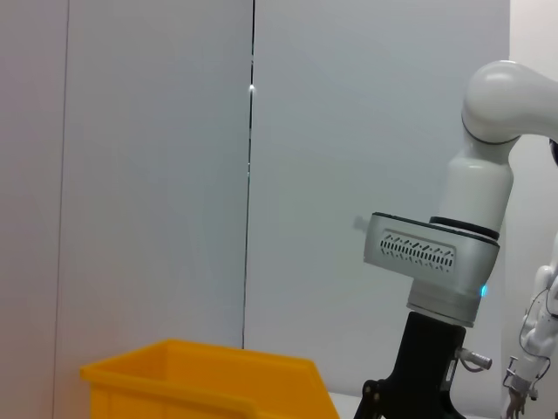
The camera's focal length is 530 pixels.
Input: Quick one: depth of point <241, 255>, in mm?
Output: 878 mm
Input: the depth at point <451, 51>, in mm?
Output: 792 mm
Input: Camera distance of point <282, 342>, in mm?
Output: 868 mm
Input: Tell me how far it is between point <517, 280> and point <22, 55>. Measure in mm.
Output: 2001 mm
